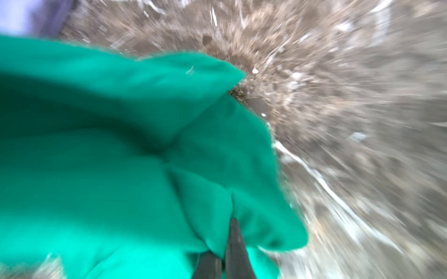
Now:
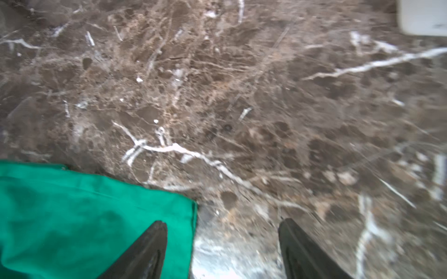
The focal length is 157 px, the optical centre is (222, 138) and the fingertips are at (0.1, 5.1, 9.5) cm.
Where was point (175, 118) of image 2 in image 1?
[283, 119]
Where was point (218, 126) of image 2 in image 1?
[326, 140]
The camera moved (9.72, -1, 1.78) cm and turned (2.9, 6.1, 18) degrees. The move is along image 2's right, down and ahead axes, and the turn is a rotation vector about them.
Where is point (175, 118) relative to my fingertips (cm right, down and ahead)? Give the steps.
Same point in image 1: (283, 119)
Lens distortion: small
With the camera's turn undone = (283, 119) rotated by (-2.9, -6.1, -18) degrees = (257, 113)
Shift in x = 257 - 175 = 82 px
Pixels from centre = 257 - 222 = 35 px
Depth = (focal length · move right - pixels from centre · move ahead) / shift = (157 · 9.72 - 35 · 1.78) / 82 = (1526.04 - 62.3) / 82 = 1463.74 / 82 = 17.9 cm
Right of the camera ≈ -5.3 cm
Down from the camera ≈ -2.1 cm
From the fingertips = (right, down, depth) - fingertips = (-5.3, -2.1, 17.9) - (0.1, 5.1, 9.5) = (-5.4, -7.2, 8.4) cm
If I closed now, would that point be between the fingertips? no
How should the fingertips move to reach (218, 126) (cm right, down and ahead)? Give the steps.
Same point in image 1: (326, 140)
Lens distortion: small
With the camera's turn undone = (326, 140) rotated by (-2.9, -6.1, -18) degrees = (301, 120)
Shift in x = 301 - 218 = 83 px
Pixels from centre = 301 - 222 = 79 px
Depth = (focal length · move right - pixels from centre · move ahead) / shift = (157 · 9.72 - 79 · 1.78) / 83 = (1526.04 - 140.62) / 83 = 1385.42 / 83 = 16.7 cm
Right of the camera = (x - centre x) · depth / focal length = (218 - 222) · 16.7 / 157 = -0.4 cm
Down from the camera = (y - centre y) · depth / focal length = (126 - 138) · 16.7 / 157 = -1.3 cm
From the fingertips = (right, down, depth) - fingertips = (-0.4, -1.3, 16.7) - (0.1, 5.1, 9.5) = (-0.5, -6.4, 7.2) cm
If I closed now, would that point be between the fingertips? no
